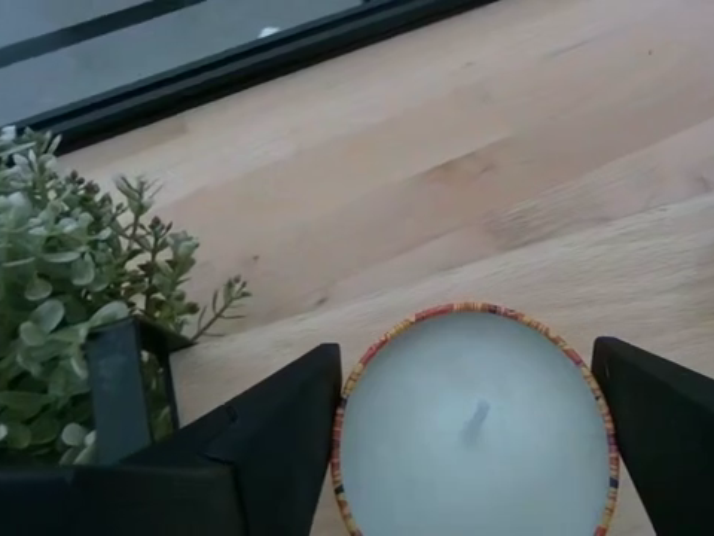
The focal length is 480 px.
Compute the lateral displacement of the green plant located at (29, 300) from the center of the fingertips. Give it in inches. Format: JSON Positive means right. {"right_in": -4.1}
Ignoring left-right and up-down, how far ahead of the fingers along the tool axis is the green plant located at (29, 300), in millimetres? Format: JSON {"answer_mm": 9}
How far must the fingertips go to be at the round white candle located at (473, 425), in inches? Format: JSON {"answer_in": 0.6}
